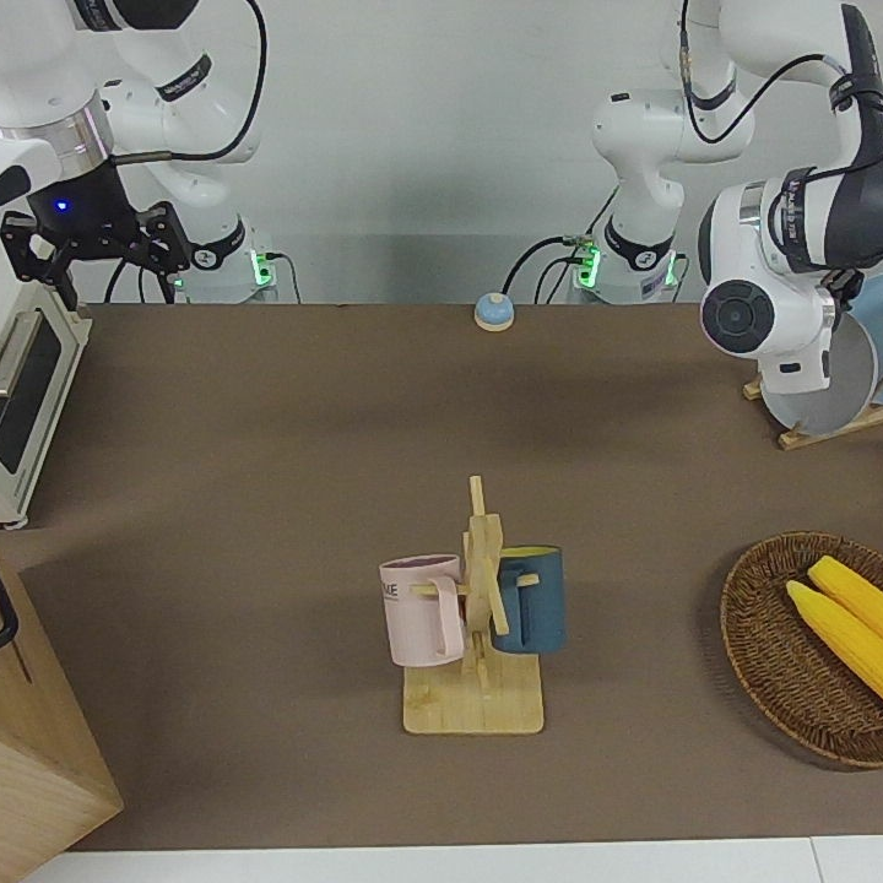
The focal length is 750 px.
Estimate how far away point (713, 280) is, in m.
0.745
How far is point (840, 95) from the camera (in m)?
0.708
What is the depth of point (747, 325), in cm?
72.1
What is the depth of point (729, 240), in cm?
74.3
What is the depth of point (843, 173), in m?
0.688
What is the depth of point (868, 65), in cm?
70.1
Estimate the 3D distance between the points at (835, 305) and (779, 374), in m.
0.104
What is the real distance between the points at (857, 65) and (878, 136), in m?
0.075
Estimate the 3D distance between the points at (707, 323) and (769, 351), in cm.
6.7
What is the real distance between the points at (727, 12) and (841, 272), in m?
0.324
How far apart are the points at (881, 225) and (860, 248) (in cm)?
2.4
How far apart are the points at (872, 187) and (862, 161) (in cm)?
3.1
